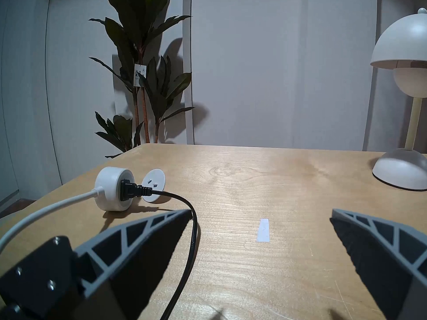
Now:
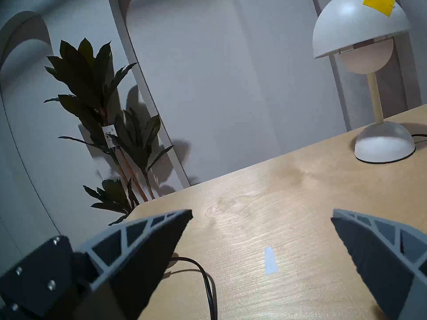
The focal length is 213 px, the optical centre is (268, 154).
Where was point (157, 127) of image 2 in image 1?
[186, 84]
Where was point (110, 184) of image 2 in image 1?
[121, 120]
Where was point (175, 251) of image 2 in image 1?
[169, 192]
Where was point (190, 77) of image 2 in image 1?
[234, 49]
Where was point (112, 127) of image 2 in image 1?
[144, 67]
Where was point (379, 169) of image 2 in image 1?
[392, 191]
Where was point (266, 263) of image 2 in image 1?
[259, 231]
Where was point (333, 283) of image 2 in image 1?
[323, 271]
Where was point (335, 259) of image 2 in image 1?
[331, 251]
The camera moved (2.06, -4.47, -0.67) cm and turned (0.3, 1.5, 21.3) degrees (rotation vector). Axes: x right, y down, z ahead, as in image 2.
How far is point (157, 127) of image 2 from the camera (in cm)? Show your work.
Same point in image 1: (186, 84)
Lens distortion: small
Without the rotation = (186, 84) rotated by (-0.3, -1.5, -21.3) degrees = (160, 120)
Disparity in y = 120 - 127 = -7 px, too small to triangulate
Depth: about 129.4 cm
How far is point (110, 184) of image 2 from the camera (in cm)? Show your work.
Same point in image 1: (121, 120)
Lens distortion: too large to triangulate
Depth: about 120.2 cm
